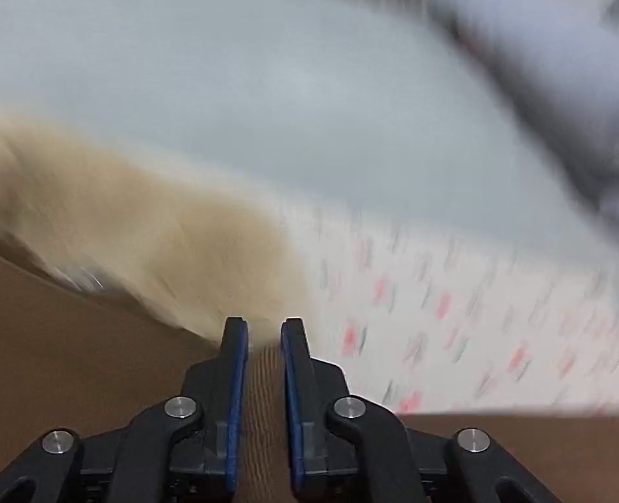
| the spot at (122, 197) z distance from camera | 6 in. |
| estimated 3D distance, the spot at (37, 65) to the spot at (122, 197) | 11 in. |
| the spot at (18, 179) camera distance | 6 in. |
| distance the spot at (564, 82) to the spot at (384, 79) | 10 in. |
